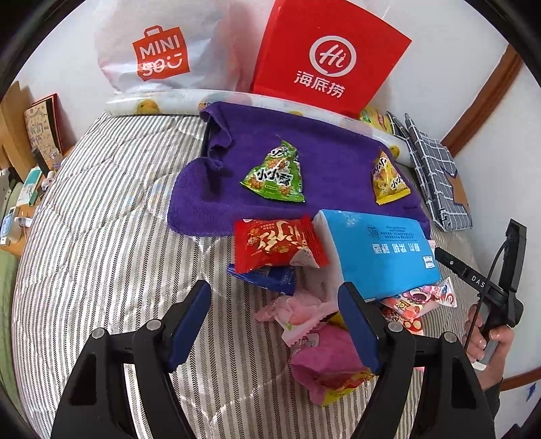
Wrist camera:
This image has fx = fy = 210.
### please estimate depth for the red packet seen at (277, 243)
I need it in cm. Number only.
15.5

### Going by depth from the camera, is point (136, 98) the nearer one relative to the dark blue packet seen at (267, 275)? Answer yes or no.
No

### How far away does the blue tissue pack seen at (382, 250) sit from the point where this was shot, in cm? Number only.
16.8

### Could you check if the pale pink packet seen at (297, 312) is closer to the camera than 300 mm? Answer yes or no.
Yes

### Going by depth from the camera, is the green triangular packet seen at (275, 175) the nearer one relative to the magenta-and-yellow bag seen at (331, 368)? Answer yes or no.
No

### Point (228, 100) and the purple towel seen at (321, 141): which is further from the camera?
purple towel seen at (321, 141)

